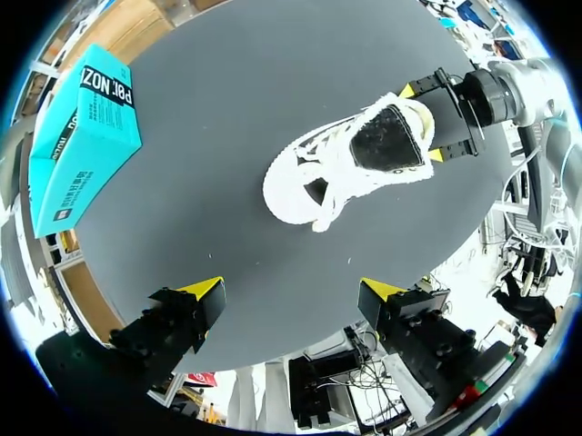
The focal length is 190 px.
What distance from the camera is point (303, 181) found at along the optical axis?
0.638ft

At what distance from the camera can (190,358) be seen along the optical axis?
0.287 metres

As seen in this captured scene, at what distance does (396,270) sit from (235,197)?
27.6 cm

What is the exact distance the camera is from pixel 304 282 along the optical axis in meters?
0.269

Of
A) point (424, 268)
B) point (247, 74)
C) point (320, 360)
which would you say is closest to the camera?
point (247, 74)

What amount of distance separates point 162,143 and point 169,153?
0.025 meters

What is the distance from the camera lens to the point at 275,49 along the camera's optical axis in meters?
0.223

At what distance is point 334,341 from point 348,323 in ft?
2.482

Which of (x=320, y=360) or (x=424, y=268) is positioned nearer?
(x=424, y=268)

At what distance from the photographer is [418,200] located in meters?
0.261

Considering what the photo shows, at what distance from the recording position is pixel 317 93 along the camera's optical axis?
0.236 metres

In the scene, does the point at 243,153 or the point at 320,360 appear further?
the point at 320,360

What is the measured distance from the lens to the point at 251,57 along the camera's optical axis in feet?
0.735

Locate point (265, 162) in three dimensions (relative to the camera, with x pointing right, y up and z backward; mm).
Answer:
(-35, 68, -246)

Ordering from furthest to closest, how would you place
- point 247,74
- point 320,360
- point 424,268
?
point 320,360 → point 424,268 → point 247,74

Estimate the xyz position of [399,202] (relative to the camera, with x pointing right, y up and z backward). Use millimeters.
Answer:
(162, 17, -260)

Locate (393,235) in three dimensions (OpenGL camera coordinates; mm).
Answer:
(155, -34, -266)

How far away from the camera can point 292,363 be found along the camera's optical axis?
1108mm

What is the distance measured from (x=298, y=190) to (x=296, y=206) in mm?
20

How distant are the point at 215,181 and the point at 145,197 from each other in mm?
134

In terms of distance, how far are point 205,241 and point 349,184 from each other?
0.207 m

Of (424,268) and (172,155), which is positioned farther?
(424,268)

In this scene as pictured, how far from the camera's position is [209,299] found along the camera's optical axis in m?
0.084
